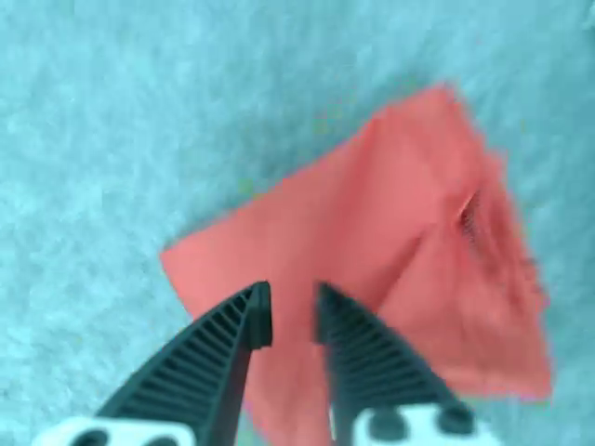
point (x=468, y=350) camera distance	194 mm
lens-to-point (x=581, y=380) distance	217 mm
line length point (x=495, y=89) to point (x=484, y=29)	36 mm
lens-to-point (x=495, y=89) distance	234 mm
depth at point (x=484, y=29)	238 mm
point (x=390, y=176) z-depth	208 mm
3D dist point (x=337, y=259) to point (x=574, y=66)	174 mm
